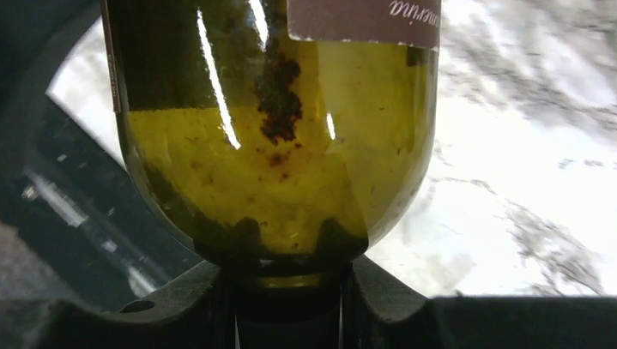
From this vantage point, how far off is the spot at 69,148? 0.309 m
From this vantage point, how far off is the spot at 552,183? 0.271 m
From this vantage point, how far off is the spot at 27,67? 0.113 m
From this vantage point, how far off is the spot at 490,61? 0.260 m
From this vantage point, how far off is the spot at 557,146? 0.266 m
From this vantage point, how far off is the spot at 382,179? 0.089 m
